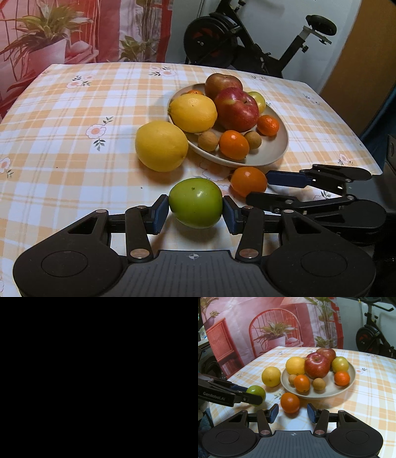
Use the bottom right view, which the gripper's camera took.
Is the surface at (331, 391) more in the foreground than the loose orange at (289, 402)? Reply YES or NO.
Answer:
NO.
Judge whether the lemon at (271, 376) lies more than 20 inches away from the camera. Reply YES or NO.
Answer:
NO.
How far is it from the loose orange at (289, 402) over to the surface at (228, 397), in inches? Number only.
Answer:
4.0
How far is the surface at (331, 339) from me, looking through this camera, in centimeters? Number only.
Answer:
79.5
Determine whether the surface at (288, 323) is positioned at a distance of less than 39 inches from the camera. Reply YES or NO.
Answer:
YES.
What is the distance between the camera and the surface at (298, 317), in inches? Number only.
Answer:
23.9
